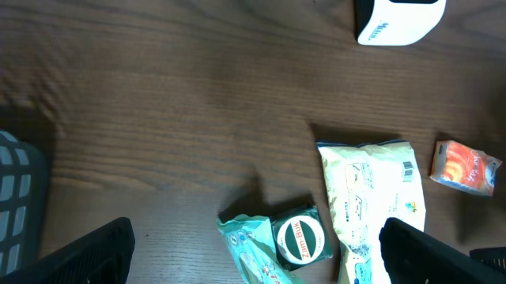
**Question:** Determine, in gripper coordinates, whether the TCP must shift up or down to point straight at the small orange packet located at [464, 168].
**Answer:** down

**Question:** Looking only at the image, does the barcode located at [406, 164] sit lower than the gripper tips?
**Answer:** no

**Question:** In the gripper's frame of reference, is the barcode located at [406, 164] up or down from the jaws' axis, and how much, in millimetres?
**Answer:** 80 millimetres down

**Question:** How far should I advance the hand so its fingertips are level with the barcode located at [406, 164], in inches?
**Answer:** 7.2 inches

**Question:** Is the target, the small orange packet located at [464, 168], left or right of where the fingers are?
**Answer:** right

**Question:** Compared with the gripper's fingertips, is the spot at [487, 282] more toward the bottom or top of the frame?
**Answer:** bottom

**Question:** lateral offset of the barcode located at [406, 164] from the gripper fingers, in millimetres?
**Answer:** 175 millimetres to the right

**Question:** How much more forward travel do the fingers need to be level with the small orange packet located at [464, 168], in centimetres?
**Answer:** 19.8 centimetres

